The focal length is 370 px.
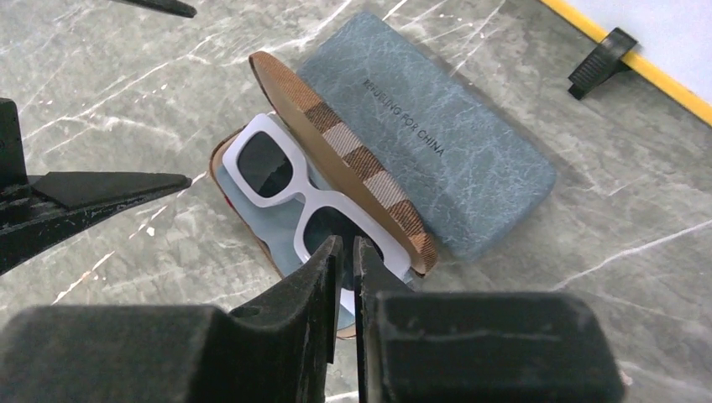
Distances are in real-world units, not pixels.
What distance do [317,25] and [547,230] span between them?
222 millimetres

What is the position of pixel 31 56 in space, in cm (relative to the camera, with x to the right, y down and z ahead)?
(-35.7, -15.4, 38.9)

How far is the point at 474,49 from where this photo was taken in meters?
0.24

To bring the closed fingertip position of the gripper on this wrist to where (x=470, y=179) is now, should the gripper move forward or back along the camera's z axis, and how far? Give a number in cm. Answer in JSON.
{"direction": "forward", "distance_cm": 3.6}

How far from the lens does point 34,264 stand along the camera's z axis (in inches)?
12.32

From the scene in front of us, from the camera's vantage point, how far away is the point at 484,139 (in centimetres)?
18.8

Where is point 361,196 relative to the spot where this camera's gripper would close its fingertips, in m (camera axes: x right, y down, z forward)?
(0.005, -0.020, 0.028)

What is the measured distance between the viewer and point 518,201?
17.6 cm

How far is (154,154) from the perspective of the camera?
0.989ft

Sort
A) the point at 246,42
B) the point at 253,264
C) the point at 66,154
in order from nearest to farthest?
the point at 253,264
the point at 246,42
the point at 66,154

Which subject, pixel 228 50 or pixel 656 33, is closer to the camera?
pixel 656 33

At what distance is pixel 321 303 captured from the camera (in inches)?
3.24

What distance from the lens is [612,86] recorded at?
0.685 ft

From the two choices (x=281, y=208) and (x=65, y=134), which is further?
(x=65, y=134)

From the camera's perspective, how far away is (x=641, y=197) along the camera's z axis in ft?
0.63

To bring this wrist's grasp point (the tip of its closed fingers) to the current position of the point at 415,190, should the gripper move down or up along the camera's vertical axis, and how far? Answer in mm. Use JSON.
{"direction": "up", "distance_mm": 24}

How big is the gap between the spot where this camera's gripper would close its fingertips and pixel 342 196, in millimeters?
58

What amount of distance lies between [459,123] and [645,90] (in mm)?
110

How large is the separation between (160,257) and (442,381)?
0.964 feet

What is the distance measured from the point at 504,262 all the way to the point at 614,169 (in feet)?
0.26

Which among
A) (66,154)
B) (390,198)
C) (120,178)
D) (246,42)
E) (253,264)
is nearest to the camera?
(390,198)

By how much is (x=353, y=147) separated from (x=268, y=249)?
0.09 m

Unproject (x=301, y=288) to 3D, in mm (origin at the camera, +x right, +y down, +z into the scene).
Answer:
(-15, 22, 89)

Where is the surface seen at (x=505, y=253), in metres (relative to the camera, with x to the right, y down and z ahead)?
(0.080, 0.031, 0.205)

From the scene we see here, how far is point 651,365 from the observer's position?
0.569 ft

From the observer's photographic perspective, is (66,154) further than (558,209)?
Yes

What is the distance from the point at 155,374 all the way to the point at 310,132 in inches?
6.61
